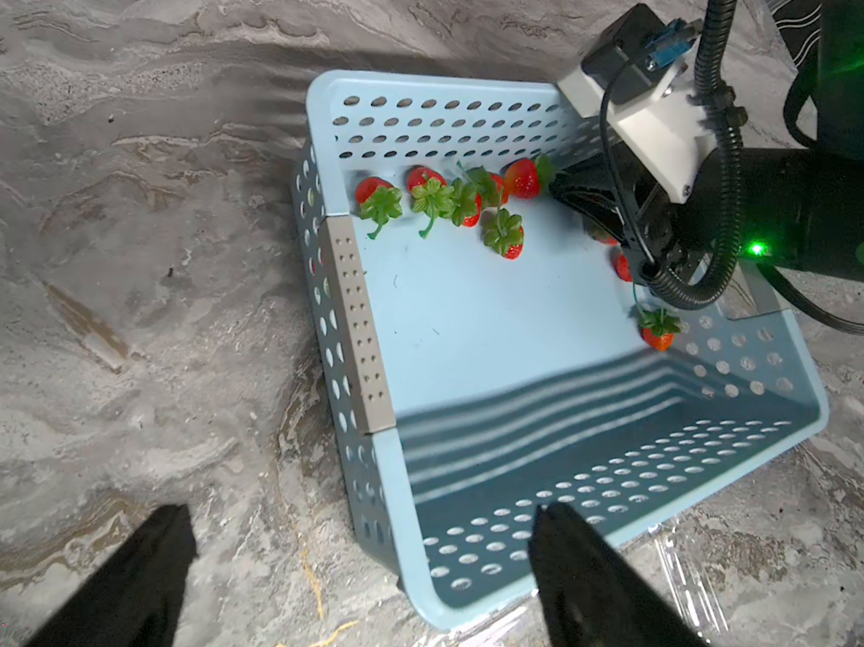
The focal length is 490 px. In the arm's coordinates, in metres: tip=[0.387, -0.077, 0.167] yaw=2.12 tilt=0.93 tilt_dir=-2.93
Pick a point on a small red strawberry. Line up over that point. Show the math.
Small red strawberry: at (658, 322)
Spot straight below the gripper: (233, 500)
Error right in the picture ≈ 0.295 m
Error up in the picture ≈ 0.107 m
Picture right, in the arm's axes = (cos(yaw), sin(yaw)) = (cos(2.12), sin(2.12)) = (-0.522, 0.853)
Picture up, in the arm's axes = (-sin(yaw), cos(yaw)) = (-0.853, -0.522)
Move = error right * picture right + error up * picture up = 0.295 * (-0.522, 0.853) + 0.107 * (-0.853, -0.522) = (-0.245, 0.196) m
New position = tip + move = (0.387, -0.077) + (-0.245, 0.196) = (0.142, 0.119) m
Distance to move = sqrt((-0.245)^2 + 0.196^2) = 0.314 m
Lined up already (within 0.02 m)? 0.314 >= 0.02, so no
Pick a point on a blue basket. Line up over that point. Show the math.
Blue basket: at (507, 401)
Spot straight below the gripper: (233, 500)
Error right in the picture ≈ 0.163 m
Error up in the picture ≈ 0.049 m
Picture right, in the arm's axes = (cos(yaw), sin(yaw)) = (cos(2.12), sin(2.12)) = (-0.522, 0.853)
Picture up, in the arm's axes = (-sin(yaw), cos(yaw)) = (-0.853, -0.522)
Move = error right * picture right + error up * picture up = 0.163 * (-0.522, 0.853) + 0.049 * (-0.853, -0.522) = (-0.127, 0.113) m
New position = tip + move = (0.387, -0.077) + (-0.127, 0.113) = (0.260, 0.036) m
Distance to move = sqrt((-0.127)^2 + 0.113^2) = 0.170 m
Lined up already (within 0.02 m)? 0.170 >= 0.02, so no
